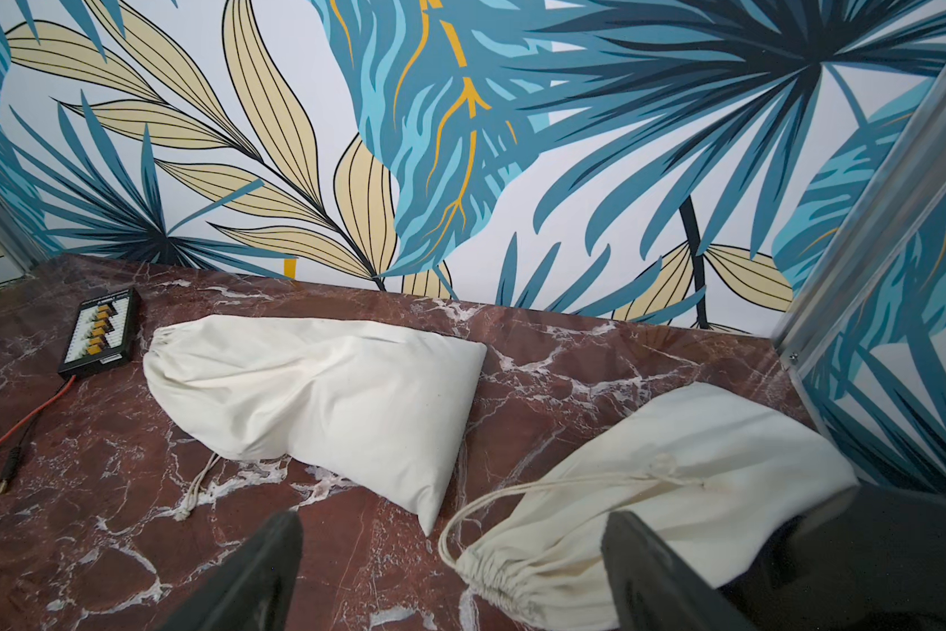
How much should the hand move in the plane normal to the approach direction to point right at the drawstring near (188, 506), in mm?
To line the gripper up with the drawstring near (188, 506) in its own frame, it should move 239 mm left and 209 mm down.

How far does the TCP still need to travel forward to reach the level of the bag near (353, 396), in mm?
Measured along the approach axis, the fingertips are short of the bag near (353, 396) by 185 mm.

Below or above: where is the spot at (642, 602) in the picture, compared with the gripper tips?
In the picture, the spot at (642, 602) is below the gripper tips.

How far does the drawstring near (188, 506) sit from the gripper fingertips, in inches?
Measured from the fingertips, the drawstring near (188, 506) is 14.1 in away.

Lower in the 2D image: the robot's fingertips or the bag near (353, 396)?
In the 2D image, the robot's fingertips appear lower than the bag near (353, 396).

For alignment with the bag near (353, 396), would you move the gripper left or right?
To center on the bag near (353, 396), the arm must translate left.

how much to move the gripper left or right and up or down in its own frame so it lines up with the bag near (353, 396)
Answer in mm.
The sideways and vertical offset from the gripper's axis to the bag near (353, 396) is 82 mm left and 105 mm down.

